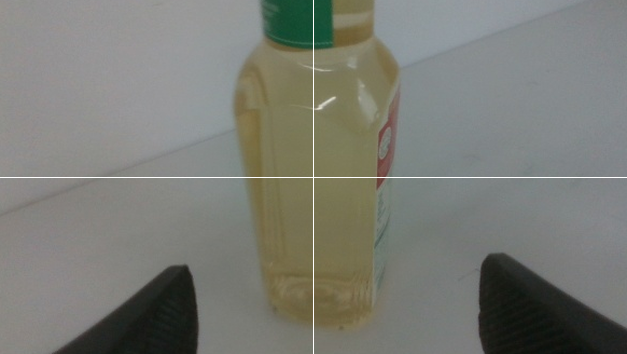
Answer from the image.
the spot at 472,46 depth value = 0.500 meters
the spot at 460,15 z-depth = 0.465 meters
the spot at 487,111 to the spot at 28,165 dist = 0.342 meters
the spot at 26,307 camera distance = 0.263 meters
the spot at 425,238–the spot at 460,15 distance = 0.271 meters
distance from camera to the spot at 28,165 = 0.332 meters
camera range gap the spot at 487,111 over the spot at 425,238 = 0.109 meters
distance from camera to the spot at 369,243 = 0.228 meters
